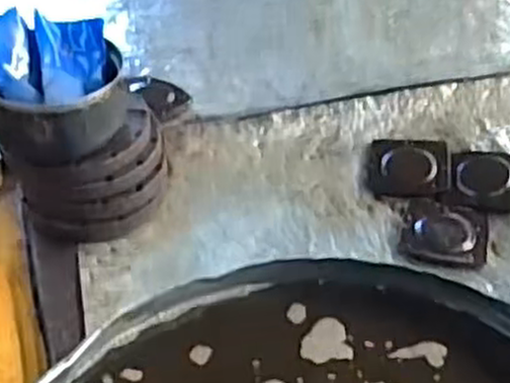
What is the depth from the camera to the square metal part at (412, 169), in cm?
165.4
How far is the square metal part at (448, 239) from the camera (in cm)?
152.9
